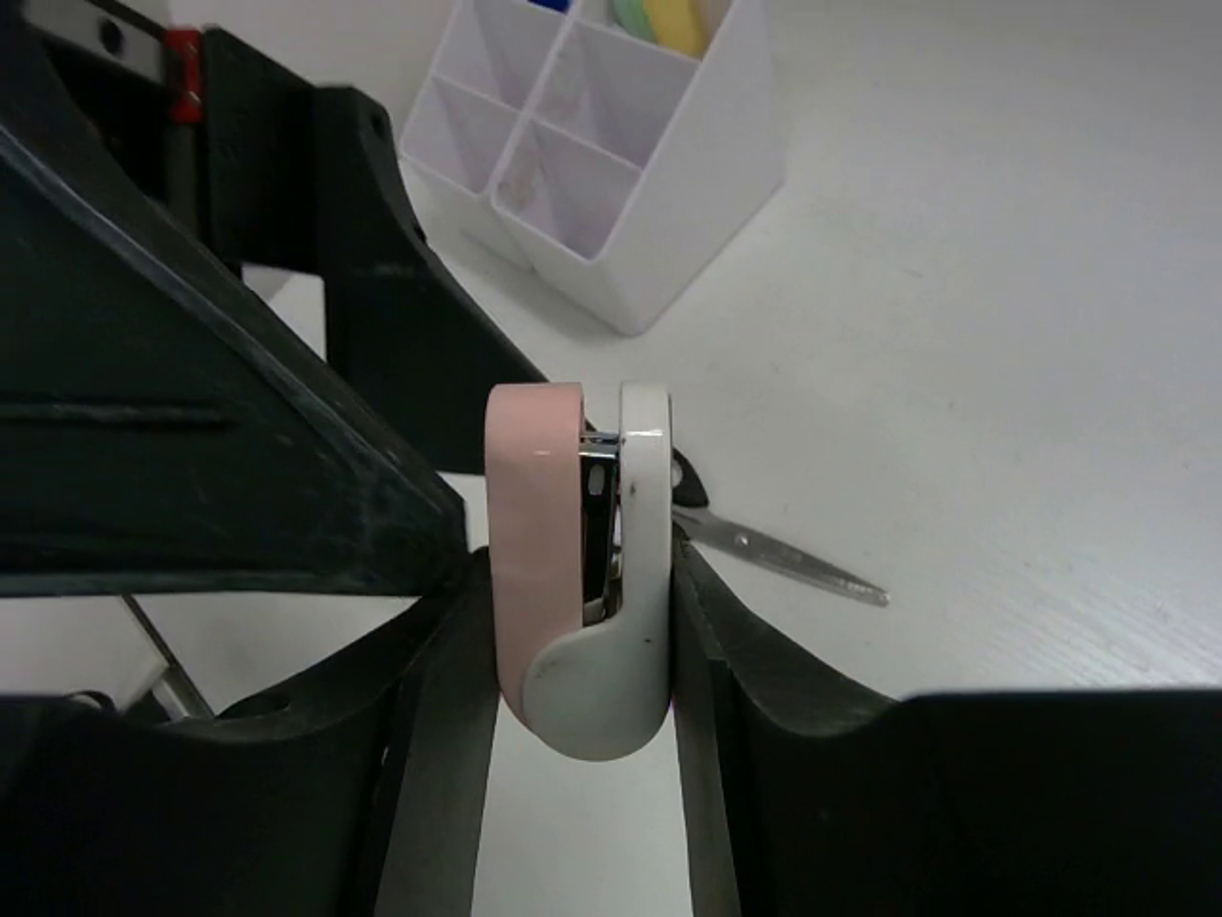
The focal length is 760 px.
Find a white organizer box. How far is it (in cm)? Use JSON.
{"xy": [604, 157], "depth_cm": 38.2}
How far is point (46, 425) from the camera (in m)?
0.096
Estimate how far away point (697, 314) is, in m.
0.432
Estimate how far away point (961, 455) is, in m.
0.349
